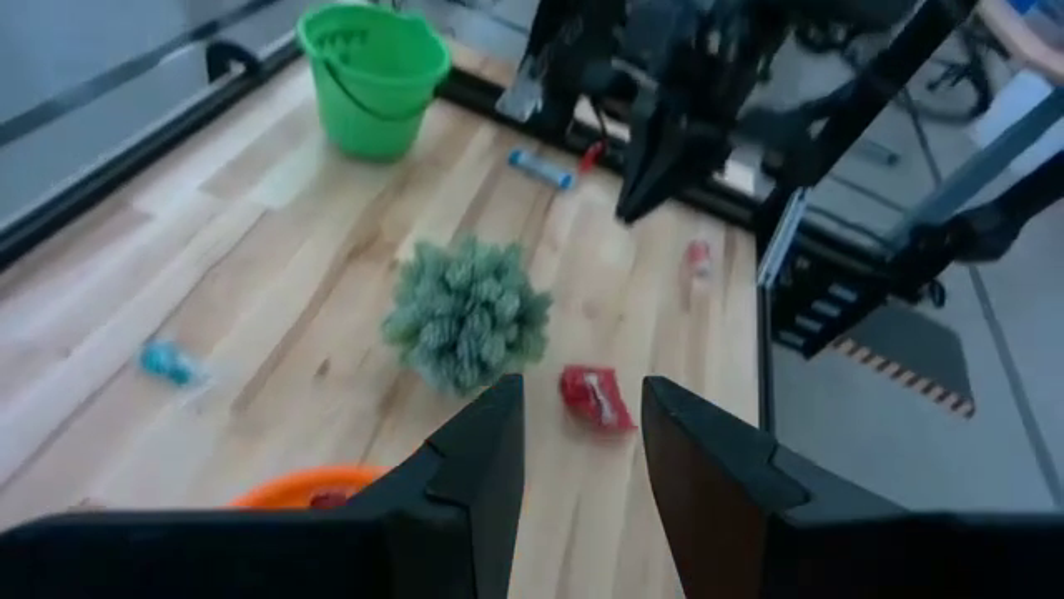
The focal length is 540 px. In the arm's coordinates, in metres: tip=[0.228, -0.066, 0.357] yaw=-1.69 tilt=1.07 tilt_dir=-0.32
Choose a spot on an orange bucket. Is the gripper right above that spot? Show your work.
Orange bucket: at (320, 488)
Spot straight below the gripper: below the image
Gap right in the image ≈ -0.058 m
Gap up in the image ≈ 0.062 m
Image right, in the arm's axes = (cos(yaw), sin(yaw)) = (cos(-1.69), sin(-1.69)) = (-0.119, -0.993)
Image up, in the arm's axes = (-sin(yaw), cos(yaw)) = (0.993, -0.119)
Move = gap right · image right + gap up · image up = -0.058 · (-0.119, -0.993) + 0.062 · (0.993, -0.119) = (0.068, 0.050) m
Target = tip + move = (0.228, -0.066) + (0.068, 0.050) = (0.296, -0.016) m
Distance to move = √(0.068² + 0.050²) = 0.084 m
Lined up (within 0.02 m)? 0.084 ≥ 0.02, so no
